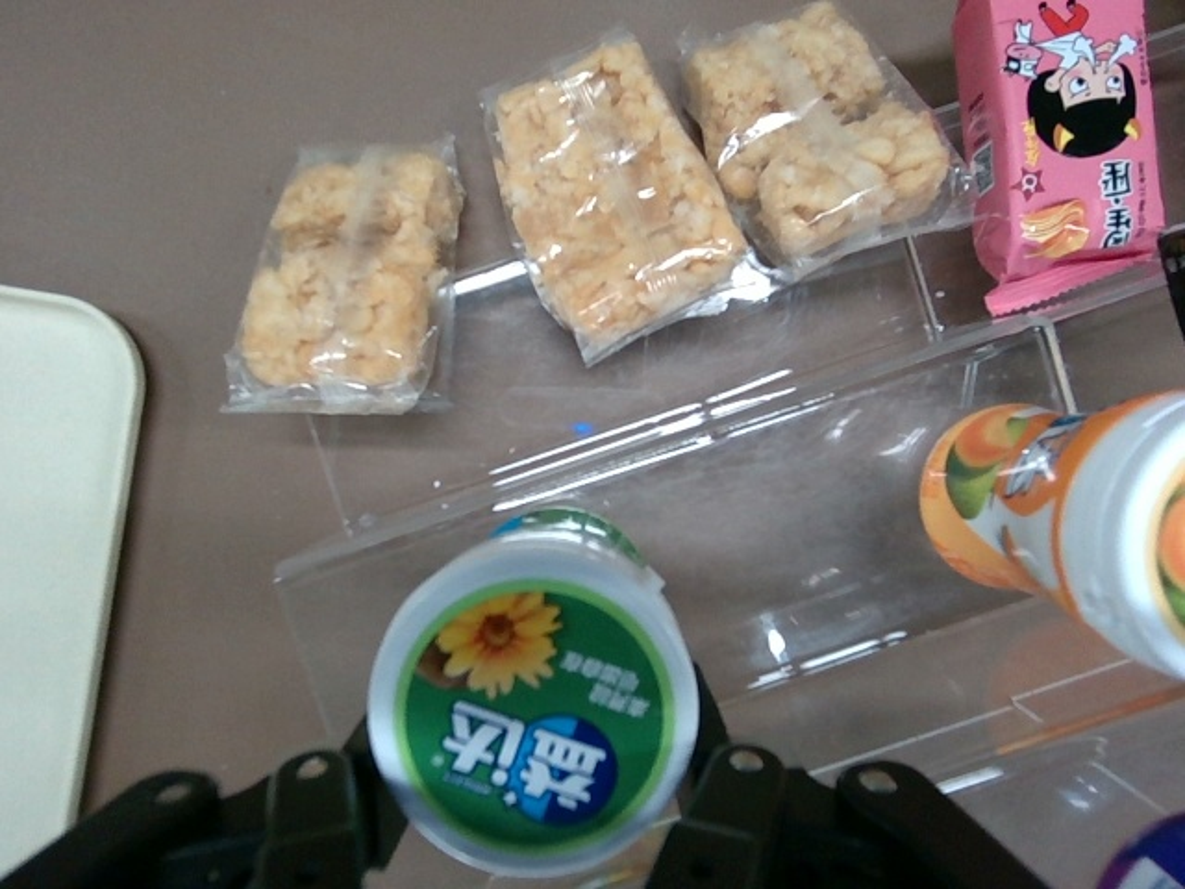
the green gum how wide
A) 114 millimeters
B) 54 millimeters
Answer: B
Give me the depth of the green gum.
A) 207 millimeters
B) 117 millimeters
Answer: B
